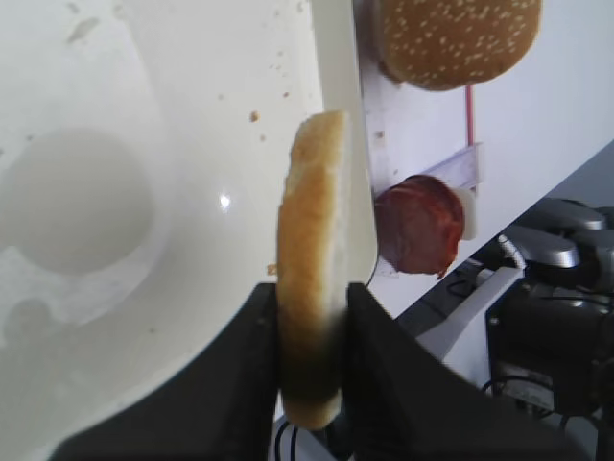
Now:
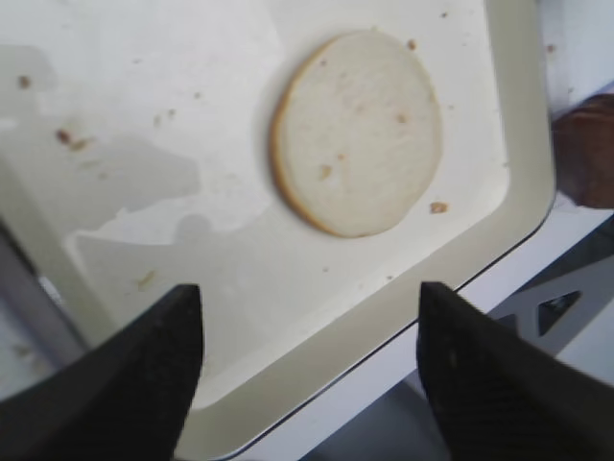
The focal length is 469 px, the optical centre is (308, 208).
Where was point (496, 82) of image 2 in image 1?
hidden
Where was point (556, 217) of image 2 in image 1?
[382, 282]
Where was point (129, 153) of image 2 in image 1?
out of view
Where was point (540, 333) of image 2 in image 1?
hidden
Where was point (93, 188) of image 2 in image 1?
out of view
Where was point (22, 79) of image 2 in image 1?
out of view
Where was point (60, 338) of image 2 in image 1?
out of view
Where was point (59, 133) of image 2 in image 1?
out of view
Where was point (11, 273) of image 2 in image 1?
out of view
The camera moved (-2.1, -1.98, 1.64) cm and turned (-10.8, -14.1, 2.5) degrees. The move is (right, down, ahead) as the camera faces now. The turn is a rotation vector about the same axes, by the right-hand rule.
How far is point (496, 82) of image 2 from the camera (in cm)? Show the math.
In image 1: hidden, so can't triangulate
Depth ≈ 26.1 cm
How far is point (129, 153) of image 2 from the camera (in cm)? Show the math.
In image 1: out of view, so can't triangulate
Depth ≈ 17.1 cm
